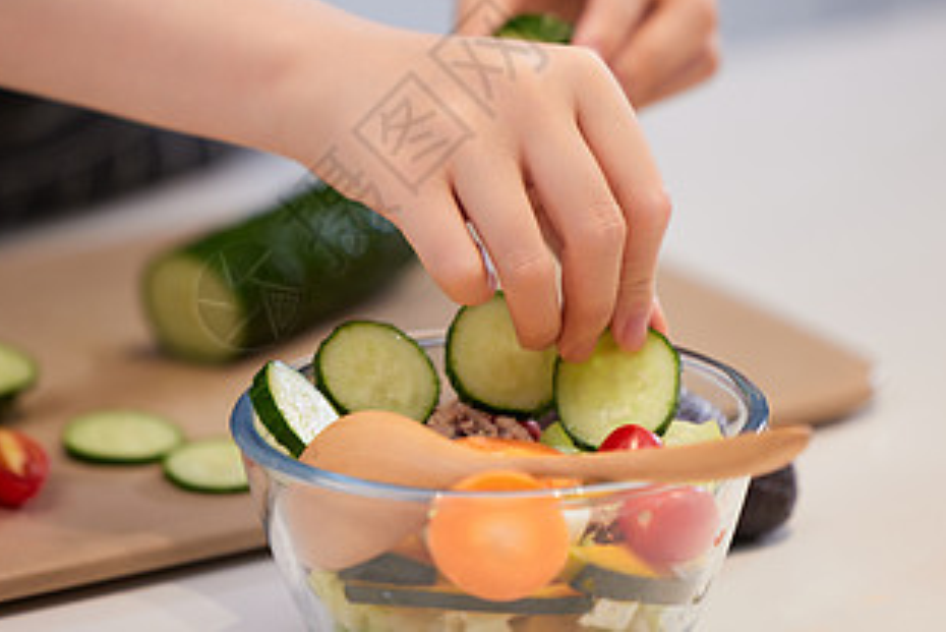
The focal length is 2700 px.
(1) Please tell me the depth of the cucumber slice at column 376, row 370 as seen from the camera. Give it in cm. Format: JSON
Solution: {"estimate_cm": 91.0}
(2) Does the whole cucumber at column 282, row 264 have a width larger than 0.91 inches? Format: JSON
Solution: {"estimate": true}
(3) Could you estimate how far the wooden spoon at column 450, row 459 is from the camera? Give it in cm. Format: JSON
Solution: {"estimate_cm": 83.3}
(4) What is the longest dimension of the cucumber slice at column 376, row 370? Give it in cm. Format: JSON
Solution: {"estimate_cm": 4.3}
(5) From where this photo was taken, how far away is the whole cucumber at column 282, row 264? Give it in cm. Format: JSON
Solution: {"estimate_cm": 96.0}
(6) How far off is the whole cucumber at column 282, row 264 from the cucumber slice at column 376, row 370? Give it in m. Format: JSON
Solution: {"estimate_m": 0.070}
